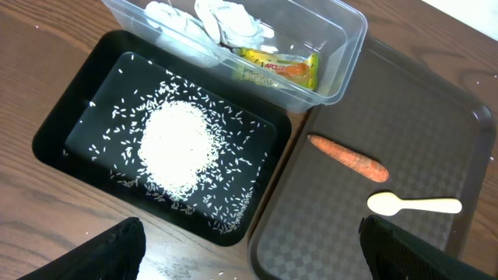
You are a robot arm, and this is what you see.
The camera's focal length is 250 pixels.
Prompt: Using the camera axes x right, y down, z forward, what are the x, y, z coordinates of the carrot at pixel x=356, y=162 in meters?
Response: (0.158, 0.033, 0.377)

